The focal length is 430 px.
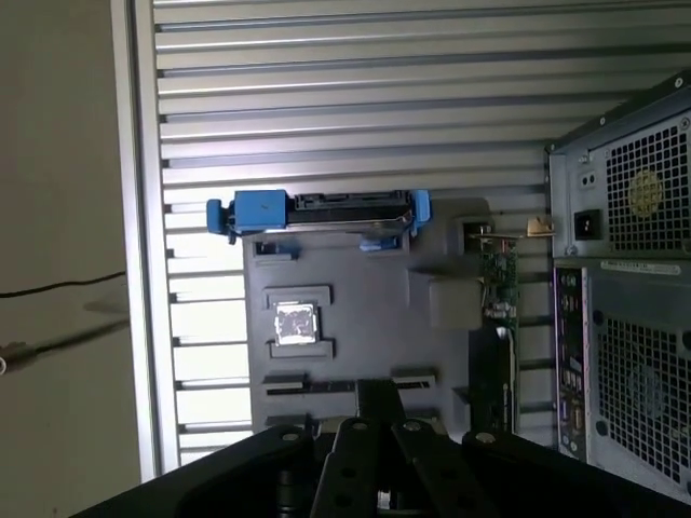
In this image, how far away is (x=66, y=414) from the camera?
119.4cm

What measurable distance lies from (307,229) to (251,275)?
161mm

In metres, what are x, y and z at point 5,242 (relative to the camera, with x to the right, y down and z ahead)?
(-0.947, -0.059, 1.174)

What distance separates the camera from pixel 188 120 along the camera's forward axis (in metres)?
0.375

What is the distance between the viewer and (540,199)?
377 millimetres

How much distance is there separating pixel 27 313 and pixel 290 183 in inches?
46.69

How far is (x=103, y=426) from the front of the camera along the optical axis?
119.6cm

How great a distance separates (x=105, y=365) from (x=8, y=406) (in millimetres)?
304

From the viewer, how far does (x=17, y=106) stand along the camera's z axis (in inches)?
45.67

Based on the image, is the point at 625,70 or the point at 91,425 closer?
the point at 625,70

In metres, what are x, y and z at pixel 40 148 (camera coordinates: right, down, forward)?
(-0.843, -0.318, 1.163)

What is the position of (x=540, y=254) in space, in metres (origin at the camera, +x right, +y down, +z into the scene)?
(0.173, -0.008, 0.379)

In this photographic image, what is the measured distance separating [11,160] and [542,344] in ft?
4.588

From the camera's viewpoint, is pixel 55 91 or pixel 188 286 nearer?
pixel 188 286

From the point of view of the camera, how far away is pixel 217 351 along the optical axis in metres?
0.380

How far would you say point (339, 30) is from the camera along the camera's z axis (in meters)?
0.372

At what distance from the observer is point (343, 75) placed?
374 millimetres

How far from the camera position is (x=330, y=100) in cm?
37.4

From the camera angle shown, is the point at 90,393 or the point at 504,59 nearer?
the point at 504,59

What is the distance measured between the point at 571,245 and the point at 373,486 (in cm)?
34.0

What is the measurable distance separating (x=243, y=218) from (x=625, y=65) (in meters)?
0.371
